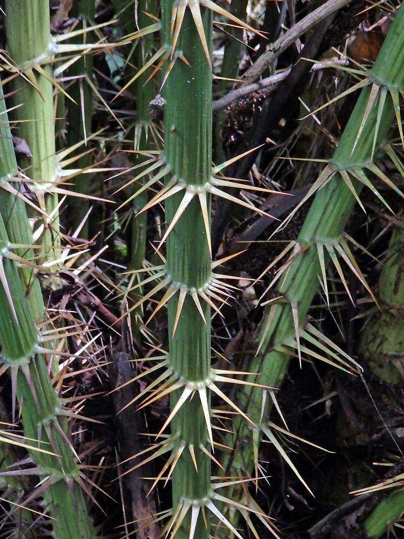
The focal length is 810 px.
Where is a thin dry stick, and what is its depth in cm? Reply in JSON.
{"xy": [270, 83], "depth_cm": 87.0}
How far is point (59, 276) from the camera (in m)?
0.867
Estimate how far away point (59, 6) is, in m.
0.847
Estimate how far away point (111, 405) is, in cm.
91.4
